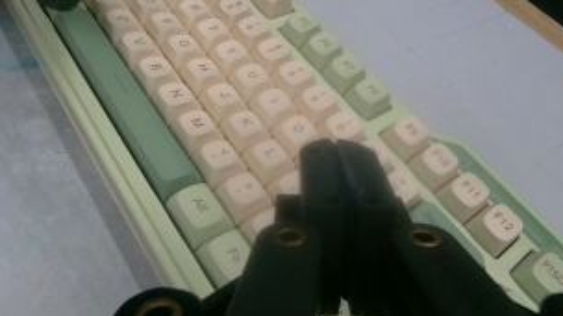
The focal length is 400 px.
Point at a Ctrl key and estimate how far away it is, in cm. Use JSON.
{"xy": [543, 276], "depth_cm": 16.0}
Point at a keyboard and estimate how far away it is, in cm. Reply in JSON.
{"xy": [204, 76], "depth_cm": 18.8}
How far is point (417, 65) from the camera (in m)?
0.29
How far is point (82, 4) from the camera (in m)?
0.20
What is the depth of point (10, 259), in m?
0.15
